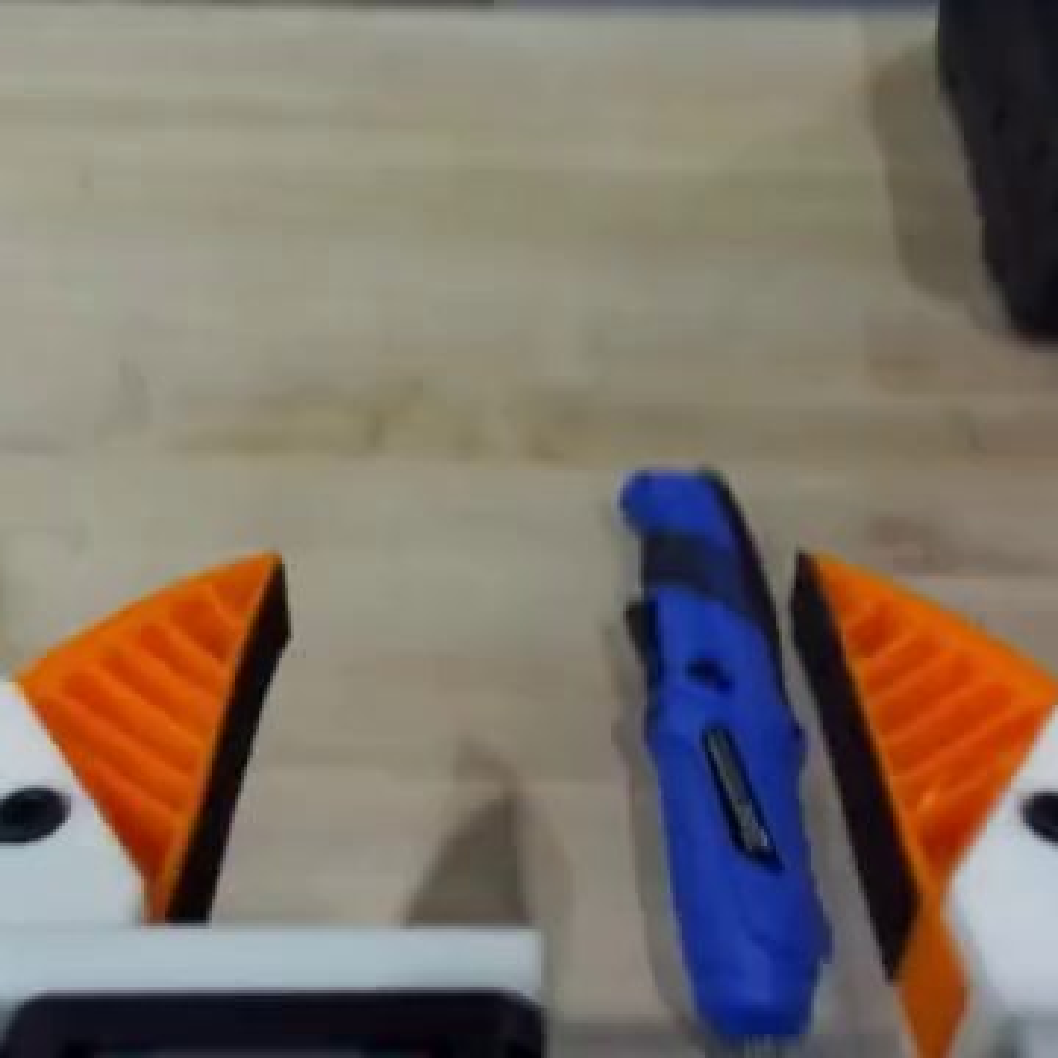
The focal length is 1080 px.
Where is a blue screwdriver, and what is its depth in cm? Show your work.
Location: (703, 618)
Endpoints: (657, 767), (805, 742)
Size in pixels = sqrt((805 - 657)^2 + (767 - 742)^2) = 150 px
Actual size: about 5.2 cm
Depth = focal length * actual size / size in pixels = 1080 * 5.2 / 150 = 37.4 cm
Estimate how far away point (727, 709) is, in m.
0.368
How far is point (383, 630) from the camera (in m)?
0.426
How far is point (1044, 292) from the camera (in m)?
0.470
